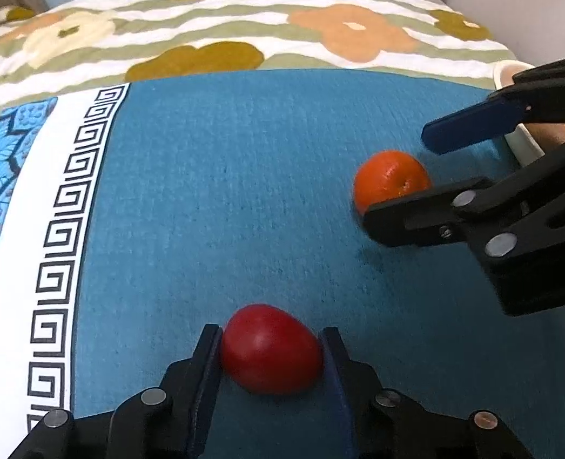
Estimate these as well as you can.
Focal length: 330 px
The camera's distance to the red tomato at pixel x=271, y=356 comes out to 0.096 m.
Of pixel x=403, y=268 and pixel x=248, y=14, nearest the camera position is pixel x=403, y=268.
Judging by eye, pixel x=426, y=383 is 0.117 m from the camera.
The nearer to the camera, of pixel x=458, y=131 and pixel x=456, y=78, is pixel x=458, y=131.
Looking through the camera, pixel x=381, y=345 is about 0.126 m away.
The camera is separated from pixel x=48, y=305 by 0.124 m.
